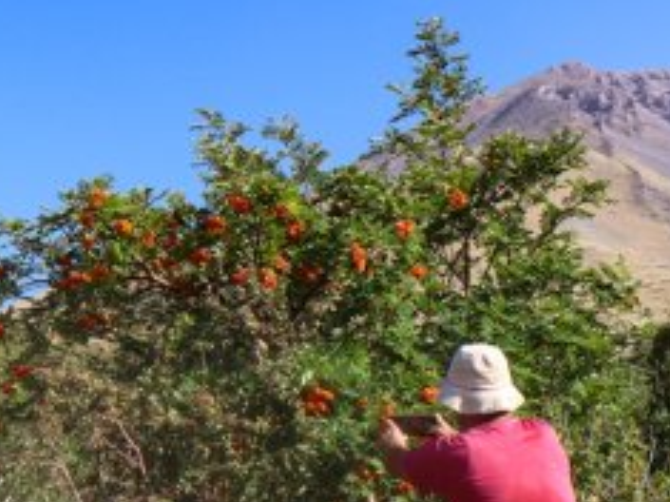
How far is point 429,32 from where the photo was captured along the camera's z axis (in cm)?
784

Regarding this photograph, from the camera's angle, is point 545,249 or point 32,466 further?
point 545,249

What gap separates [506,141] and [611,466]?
2.07m

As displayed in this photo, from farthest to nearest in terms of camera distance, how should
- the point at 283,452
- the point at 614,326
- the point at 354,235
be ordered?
the point at 614,326 > the point at 354,235 > the point at 283,452

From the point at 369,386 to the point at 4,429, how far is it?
2043mm

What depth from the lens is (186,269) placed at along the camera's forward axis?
6141mm

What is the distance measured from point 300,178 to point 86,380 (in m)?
1.89

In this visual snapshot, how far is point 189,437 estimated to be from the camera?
515 cm

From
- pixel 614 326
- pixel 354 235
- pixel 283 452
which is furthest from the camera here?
pixel 614 326

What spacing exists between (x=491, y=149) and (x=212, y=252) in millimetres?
1971

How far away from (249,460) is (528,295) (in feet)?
7.87

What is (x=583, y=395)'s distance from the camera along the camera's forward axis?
6450 millimetres

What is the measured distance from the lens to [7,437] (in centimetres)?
608

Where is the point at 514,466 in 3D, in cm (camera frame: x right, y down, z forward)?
(61, 74, 388)

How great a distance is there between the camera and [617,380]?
6.76 m

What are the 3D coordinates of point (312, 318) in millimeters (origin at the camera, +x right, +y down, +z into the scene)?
(-124, 373, 6332)

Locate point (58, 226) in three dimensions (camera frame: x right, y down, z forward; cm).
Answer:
(-154, -13, 643)

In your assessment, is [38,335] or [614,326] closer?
[38,335]

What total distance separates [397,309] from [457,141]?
1807 millimetres

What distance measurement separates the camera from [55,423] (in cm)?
540

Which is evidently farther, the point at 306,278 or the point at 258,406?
the point at 306,278

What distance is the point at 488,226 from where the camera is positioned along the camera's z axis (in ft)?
22.9

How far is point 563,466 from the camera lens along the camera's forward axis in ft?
13.1
